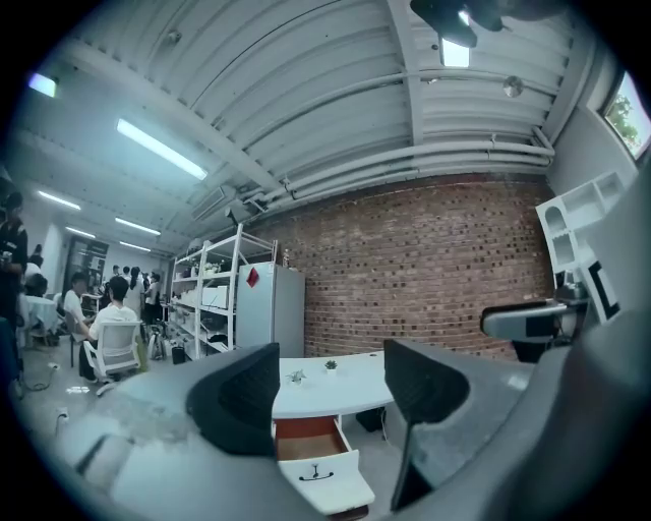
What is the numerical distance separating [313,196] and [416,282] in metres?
1.487

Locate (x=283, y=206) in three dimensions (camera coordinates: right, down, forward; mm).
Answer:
(-623, -788, 1968)

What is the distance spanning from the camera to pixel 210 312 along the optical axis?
2005 millimetres

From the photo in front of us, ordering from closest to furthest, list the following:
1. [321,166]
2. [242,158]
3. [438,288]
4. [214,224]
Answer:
[438,288]
[242,158]
[321,166]
[214,224]

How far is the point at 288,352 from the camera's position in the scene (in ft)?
4.376

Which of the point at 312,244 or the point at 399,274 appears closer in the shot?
the point at 399,274

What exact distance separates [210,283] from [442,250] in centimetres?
296.2

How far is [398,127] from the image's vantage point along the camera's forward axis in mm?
1206

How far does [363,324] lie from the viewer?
143.4cm

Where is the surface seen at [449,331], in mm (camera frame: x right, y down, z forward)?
(1064, 599, 1097)

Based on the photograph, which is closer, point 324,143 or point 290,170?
point 324,143

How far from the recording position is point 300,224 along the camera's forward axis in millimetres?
2003

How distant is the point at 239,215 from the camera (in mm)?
2278

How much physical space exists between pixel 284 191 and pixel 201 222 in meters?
2.084

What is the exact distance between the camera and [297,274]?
159.9 cm

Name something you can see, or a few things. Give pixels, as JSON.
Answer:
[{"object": "drawer", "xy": [311, 448]}]

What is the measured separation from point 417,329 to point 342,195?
5.533ft

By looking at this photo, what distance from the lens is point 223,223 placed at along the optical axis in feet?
8.538
